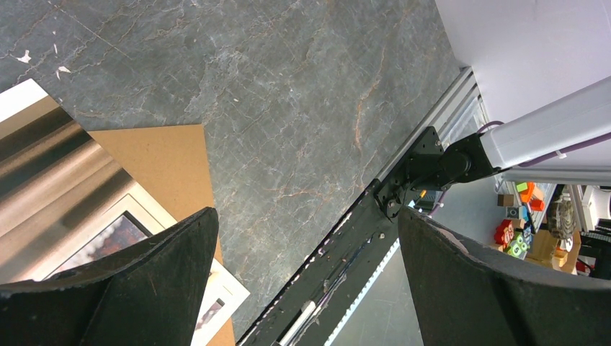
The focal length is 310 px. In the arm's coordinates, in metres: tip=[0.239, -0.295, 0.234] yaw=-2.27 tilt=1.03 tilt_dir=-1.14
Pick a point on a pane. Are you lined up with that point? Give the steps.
Pane: pixel (122, 234)
Where the gripper would land if lowered vertically: (187, 193)
Gap right in the picture ≈ -0.061 m
Gap up in the picture ≈ -0.037 m
Picture right, in the arm's axes = (cos(yaw), sin(yaw)) = (cos(-2.27), sin(-2.27)) = (-0.644, -0.765)
Picture up, in the arm's axes = (-sin(yaw), cos(yaw)) = (0.765, -0.644)
Move = gap right × picture right + gap up × picture up = -0.061 × (-0.644, -0.765) + (-0.037) × (0.765, -0.644) = (0.011, 0.070) m
New position = tip + move = (0.239, -0.295) + (0.011, 0.070) = (0.250, -0.225) m
Distance to move = √(0.011² + 0.070²) = 0.071 m
Lined up (within 0.02 m)? 0.071 ≥ 0.02, so no
